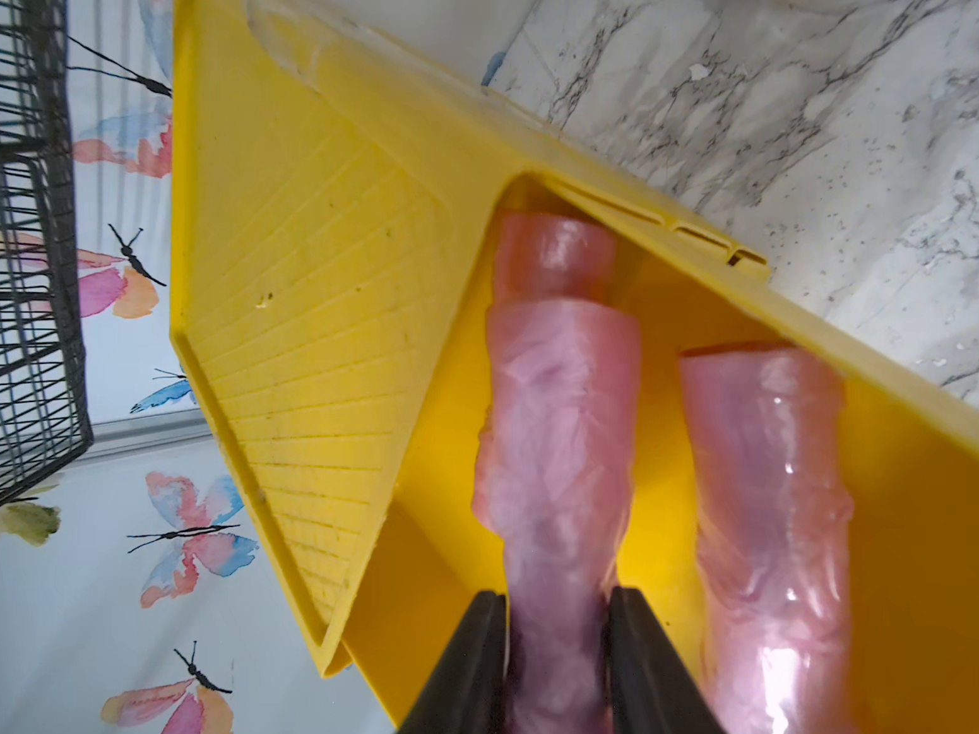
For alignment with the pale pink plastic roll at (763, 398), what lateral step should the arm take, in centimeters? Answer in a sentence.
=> The lateral move that lines the hand up with the pale pink plastic roll at (763, 398) is 4.8 centimeters to the right.
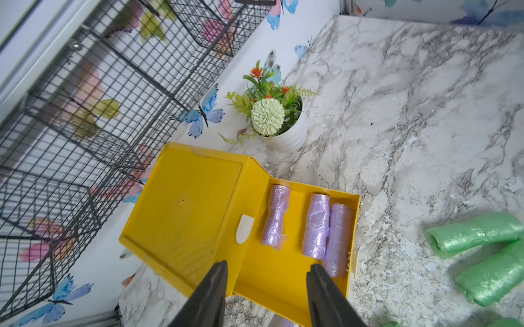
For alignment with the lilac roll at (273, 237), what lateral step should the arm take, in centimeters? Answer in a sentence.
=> The lateral move that lines the hand up with the lilac roll at (273, 237) is 1.6 centimeters to the right.
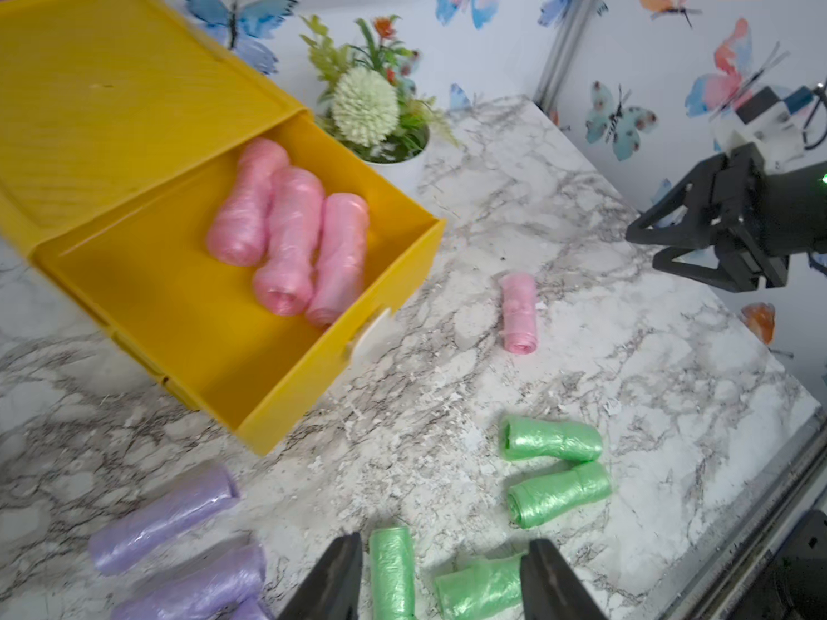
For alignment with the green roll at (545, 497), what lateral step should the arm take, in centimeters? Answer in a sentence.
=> The lateral move that lines the hand up with the green roll at (545, 497) is 10.6 centimeters to the right.
